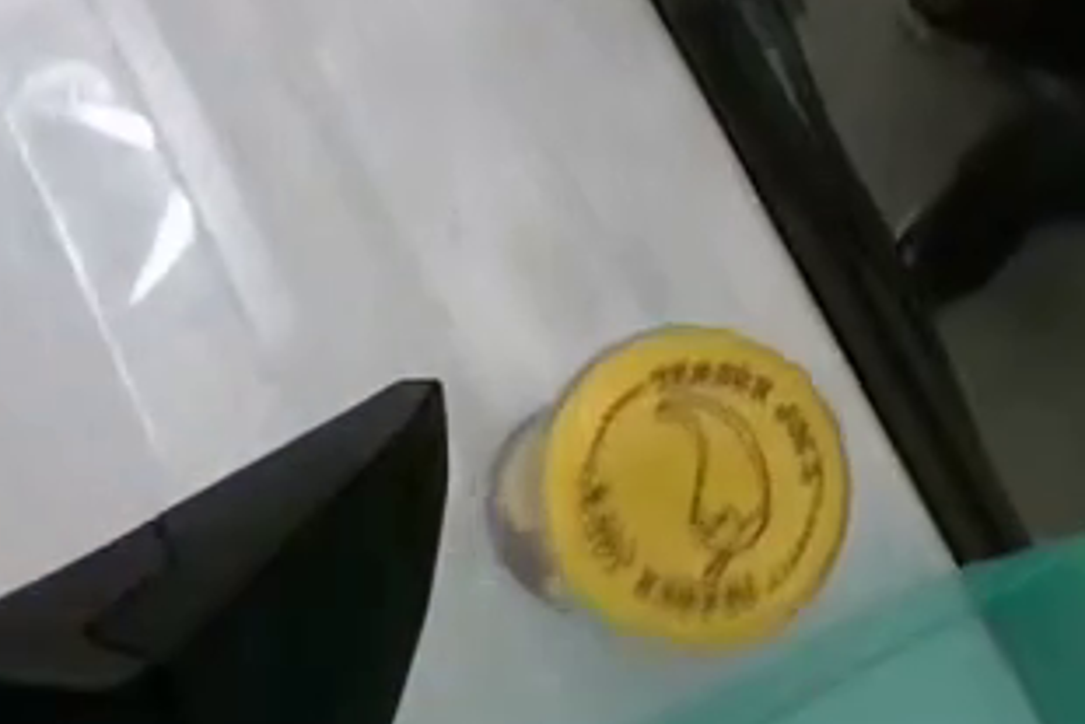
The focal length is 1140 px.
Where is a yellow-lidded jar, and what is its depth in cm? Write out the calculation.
Position in the image: (698, 487)
Opposite edges: (610, 629), (754, 341)
Size in pixels = sqrt((754 - 610)^2 + (629 - 341)^2) = 322 px
Physical size: about 4.7 cm
Distance = focal length * physical size / size in pixels = 1140 * 4.7 / 322 = 16.6 cm
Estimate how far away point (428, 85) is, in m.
0.288
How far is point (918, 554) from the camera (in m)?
0.291
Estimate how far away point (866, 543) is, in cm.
28.7
